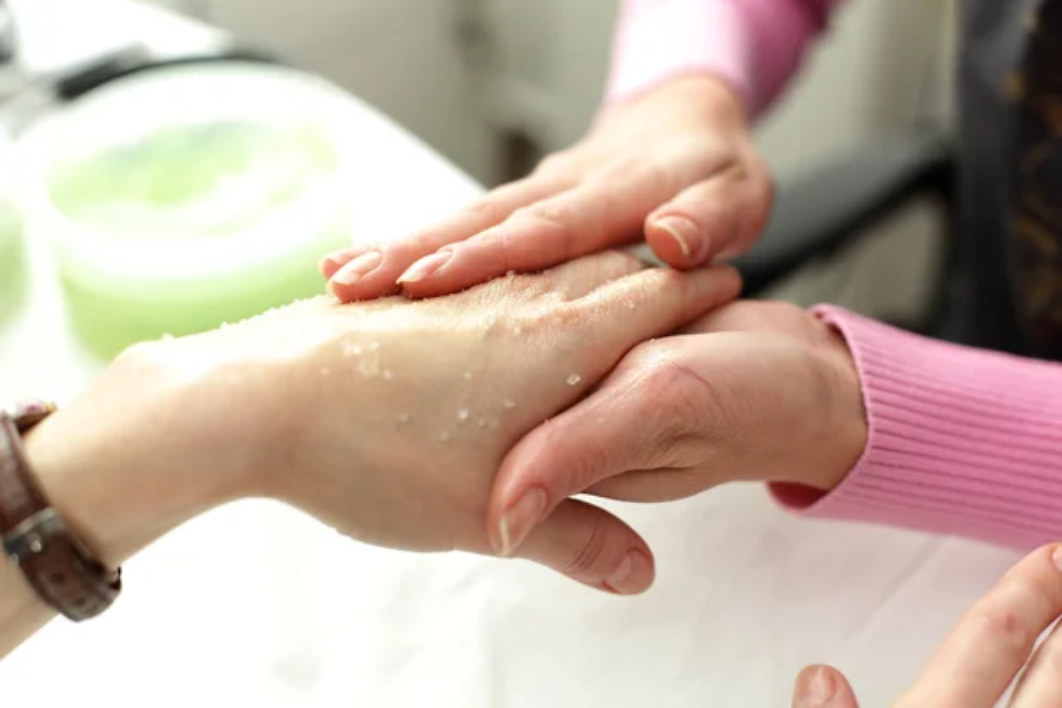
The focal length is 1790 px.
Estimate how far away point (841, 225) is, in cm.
68.4
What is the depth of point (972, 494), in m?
0.558
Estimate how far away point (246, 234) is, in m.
0.582
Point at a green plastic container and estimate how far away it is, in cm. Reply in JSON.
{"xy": [192, 197], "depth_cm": 60.1}
